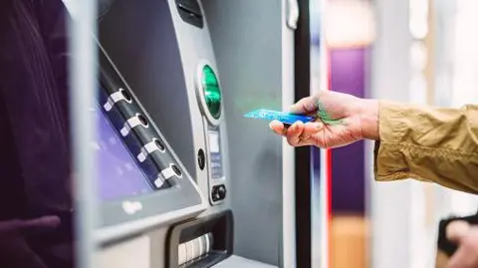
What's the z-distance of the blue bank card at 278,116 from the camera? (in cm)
111.7 cm from the camera.
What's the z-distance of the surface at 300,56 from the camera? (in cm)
118.5 cm from the camera.
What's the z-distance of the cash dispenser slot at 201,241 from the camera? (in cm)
112.5 cm from the camera.
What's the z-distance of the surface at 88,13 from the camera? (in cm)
75.3 cm from the camera.
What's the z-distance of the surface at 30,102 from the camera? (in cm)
83.6 cm from the camera.
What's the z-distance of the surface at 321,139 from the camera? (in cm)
115.5 cm from the camera.
